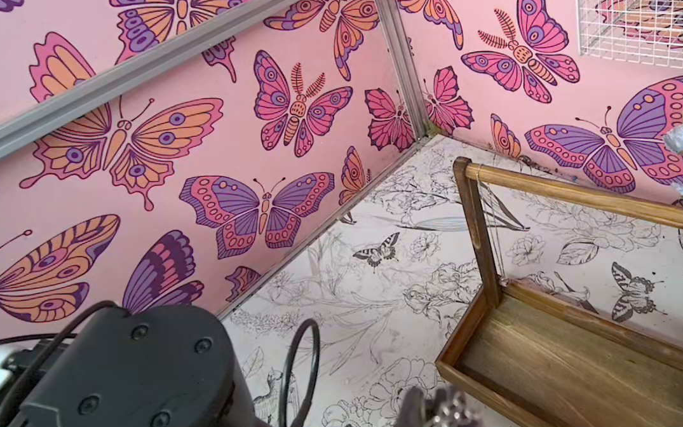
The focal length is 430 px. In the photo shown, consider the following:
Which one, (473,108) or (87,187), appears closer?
(87,187)

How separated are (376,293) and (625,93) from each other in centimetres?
49.0

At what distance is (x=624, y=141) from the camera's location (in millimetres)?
607

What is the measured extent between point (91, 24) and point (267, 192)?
36.3 centimetres

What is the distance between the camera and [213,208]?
827 millimetres

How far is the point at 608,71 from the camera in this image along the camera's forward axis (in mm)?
564

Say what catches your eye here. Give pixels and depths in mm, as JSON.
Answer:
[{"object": "jewelry display stand", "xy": [579, 384], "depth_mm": 490}]

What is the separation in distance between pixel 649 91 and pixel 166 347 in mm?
642

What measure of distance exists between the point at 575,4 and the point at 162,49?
1.991 ft

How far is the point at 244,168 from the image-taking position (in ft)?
2.726

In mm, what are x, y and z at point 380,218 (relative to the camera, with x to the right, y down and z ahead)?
(82, 7, 840)

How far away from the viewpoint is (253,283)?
0.933 metres

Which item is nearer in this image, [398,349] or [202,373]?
[202,373]

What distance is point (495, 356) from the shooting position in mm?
561

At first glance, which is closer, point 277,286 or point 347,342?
point 347,342

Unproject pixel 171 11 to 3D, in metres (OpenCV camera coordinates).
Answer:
(-0.247, -0.285, 0.686)

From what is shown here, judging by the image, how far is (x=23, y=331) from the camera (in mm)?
739

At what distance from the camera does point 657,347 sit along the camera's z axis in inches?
17.77
